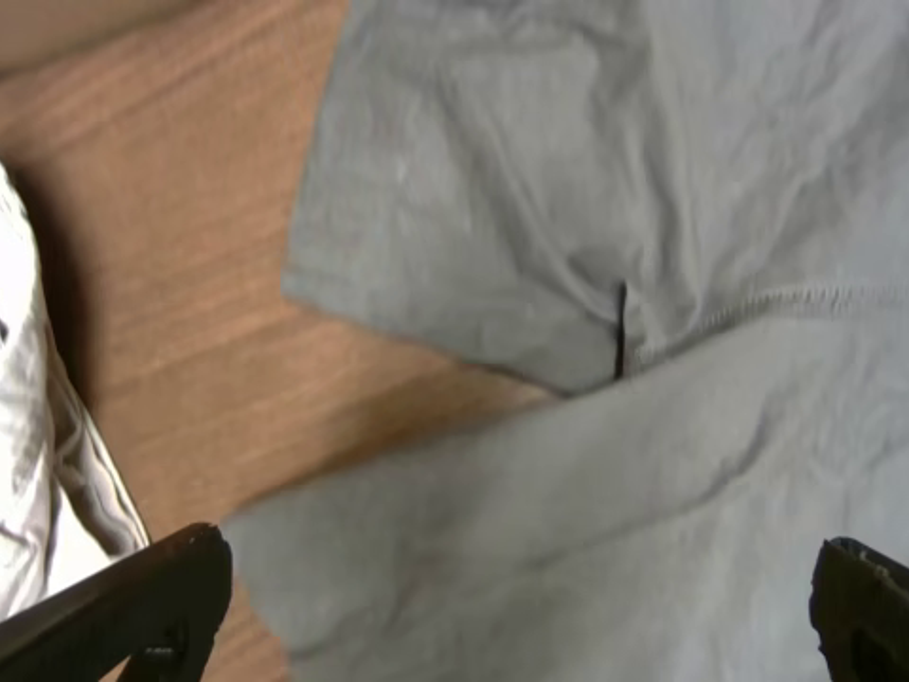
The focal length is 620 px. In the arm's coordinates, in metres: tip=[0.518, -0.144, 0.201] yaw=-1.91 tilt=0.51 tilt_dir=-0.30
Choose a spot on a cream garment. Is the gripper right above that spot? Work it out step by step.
Cream garment: pixel (27, 520)
Where the gripper would land: (530, 436)
Gap right in the image ~ -0.209 m
Gap up in the image ~ -0.033 m
Image right, in the arm's axes = (cos(yaw), sin(yaw)) = (cos(-1.91), sin(-1.91)) = (-0.333, -0.943)
Image up, in the arm's axes = (-sin(yaw), cos(yaw)) = (0.943, -0.333)
Move = gap right * image right + gap up * image up = -0.209 * (-0.333, -0.943) + (-0.033) * (0.943, -0.333) = (0.038, 0.208) m
New position = tip + move = (0.518, -0.144) + (0.038, 0.208) = (0.556, 0.064) m
Distance to move = sqrt(0.038**2 + 0.208**2) = 0.211 m
Lined up (within 0.02 m)? 0.211 >= 0.02, so no
